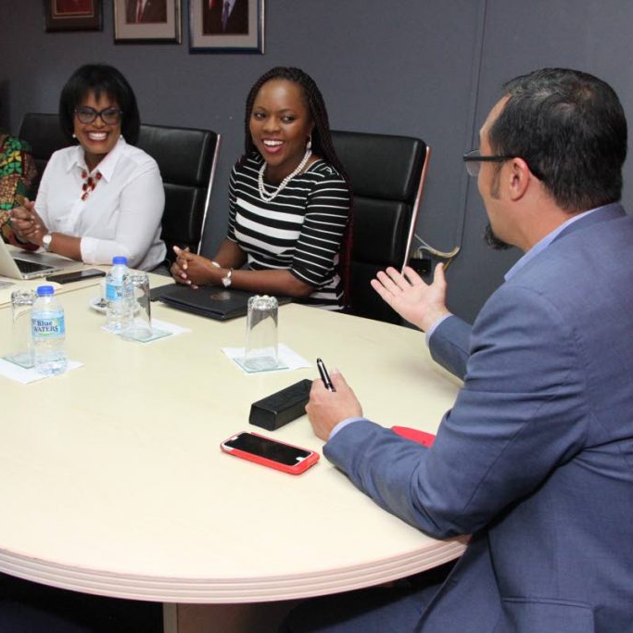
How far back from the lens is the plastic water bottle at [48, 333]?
5.7ft
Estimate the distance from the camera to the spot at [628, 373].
4.2ft
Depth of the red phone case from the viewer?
4.9ft
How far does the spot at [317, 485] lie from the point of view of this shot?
4.8ft
